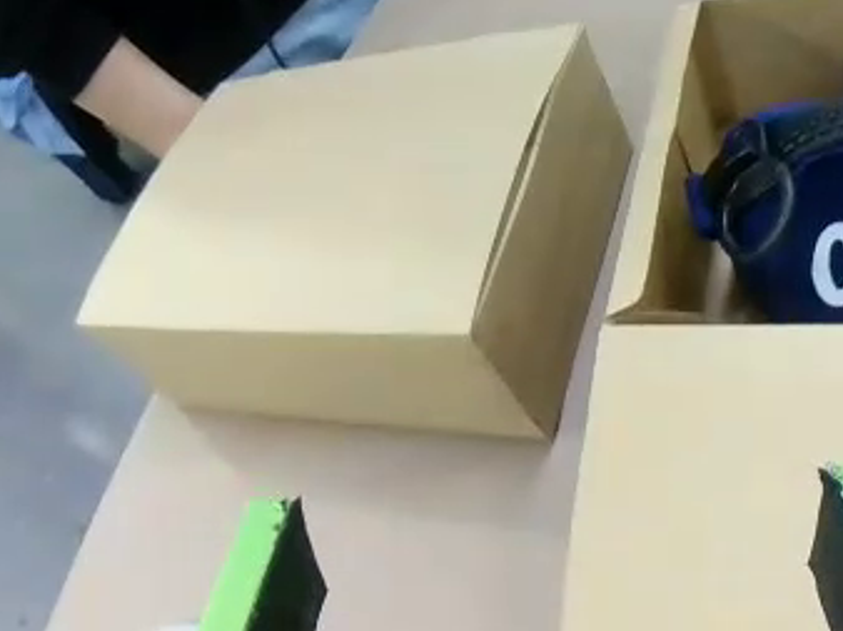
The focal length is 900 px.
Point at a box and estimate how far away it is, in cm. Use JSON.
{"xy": [367, 238], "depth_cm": 37.5}
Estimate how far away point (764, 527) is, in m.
0.26
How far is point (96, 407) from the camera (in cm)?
164.3
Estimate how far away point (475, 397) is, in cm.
36.9
